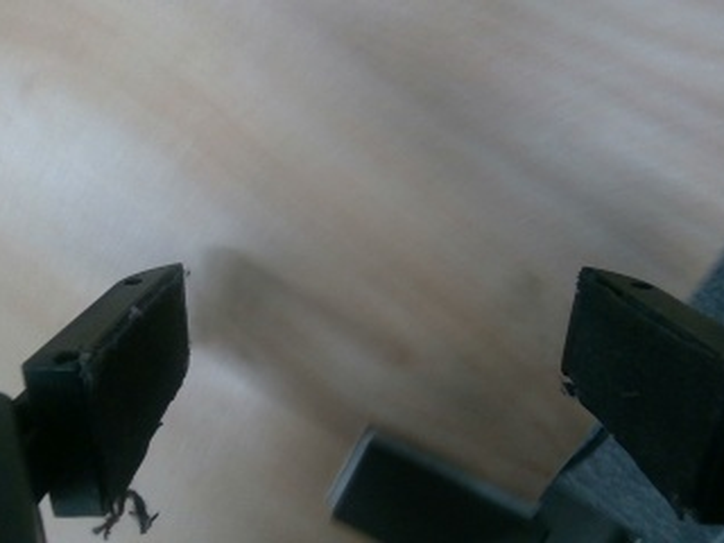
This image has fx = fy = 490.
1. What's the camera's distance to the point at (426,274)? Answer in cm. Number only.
11.0
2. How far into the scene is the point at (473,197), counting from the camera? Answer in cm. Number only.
10.9
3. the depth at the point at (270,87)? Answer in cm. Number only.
10.6
